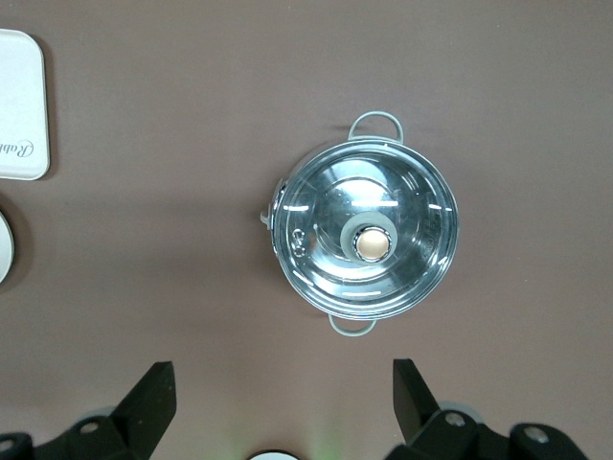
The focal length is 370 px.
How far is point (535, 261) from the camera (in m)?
0.62
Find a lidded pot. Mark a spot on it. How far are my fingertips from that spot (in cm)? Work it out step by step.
Where the fingertips would meet: at (284, 366), depth ≈ 16.4 cm
Lidded pot: at (365, 237), depth ≈ 43.3 cm
Ahead = object depth - fingertip depth = 43.3 - 16.4 = 26.9 cm
Right of the fingertips ≈ 7.7 cm
Down from the fingertips ≈ -5.3 cm
Straight-line distance = sqrt(ahead^2 + right^2 + down^2) = sqrt(26.9^2 + 7.7^2 + (-5.3)^2) = 28.5 cm
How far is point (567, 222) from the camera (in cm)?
61.1
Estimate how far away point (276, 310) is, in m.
0.65
